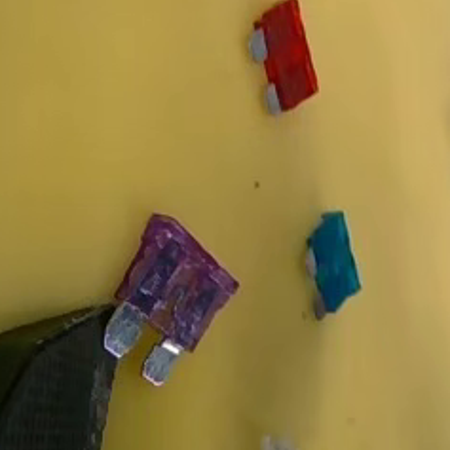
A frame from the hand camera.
How long is the red fuse at x=278, y=38, measured along its longest visible side? (in millimetres)
20 mm.
Depth-wise, the red fuse at x=278, y=38 or the purple fuse at x=173, y=289: which comes first?
The purple fuse.
